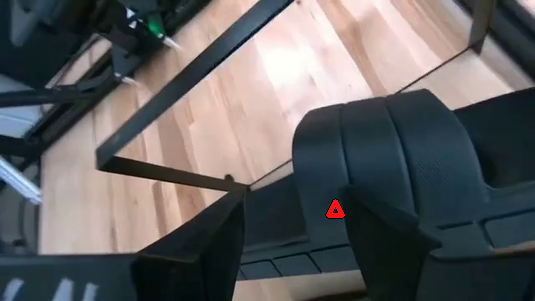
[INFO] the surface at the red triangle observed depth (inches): 4
